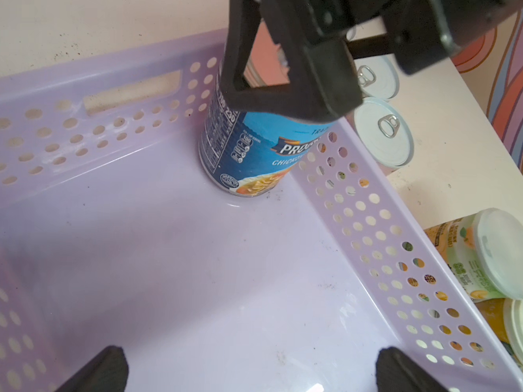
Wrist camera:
Quick one: lateral offset from the jaws to the lavender basket near (60,238)? Left 134 mm
Fingertips to the pale-lidded can near (253,146): how far? Roughly 122 mm
How far ahead, along the approach direction, is the lavender basket near (60,238) from the gripper fingers? Roughly 97 mm
